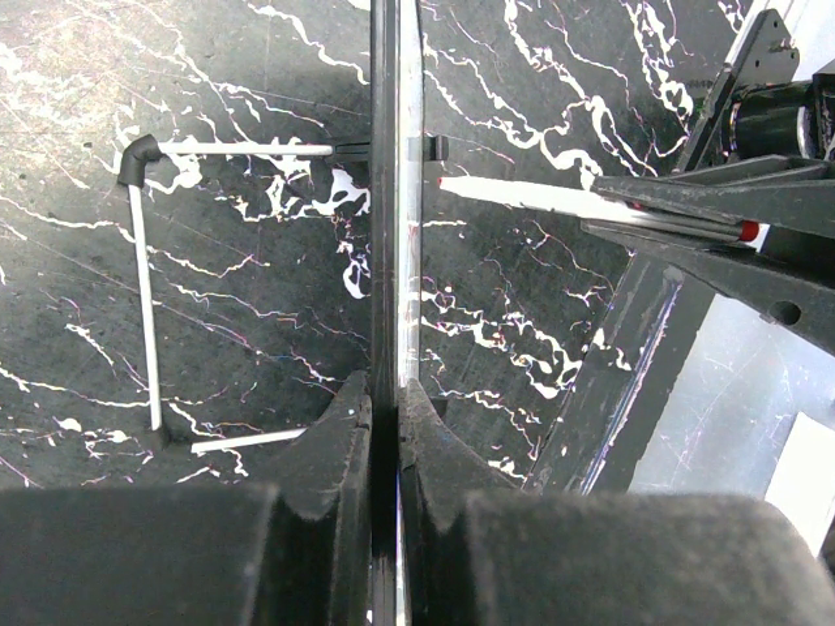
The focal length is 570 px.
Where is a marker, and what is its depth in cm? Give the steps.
Location: (577, 202)
Edge pixels: (443, 178), (756, 236)
Size in pixels = √((756 - 443)² + (236 - 178)²) = 318 px
Actual size ≈ 12.1 cm
Distance from the camera = focal length · actual size / size in pixels = 570 · 12.1 / 318 = 21.7 cm
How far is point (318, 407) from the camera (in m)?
0.33
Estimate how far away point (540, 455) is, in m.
0.43
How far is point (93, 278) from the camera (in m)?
0.26
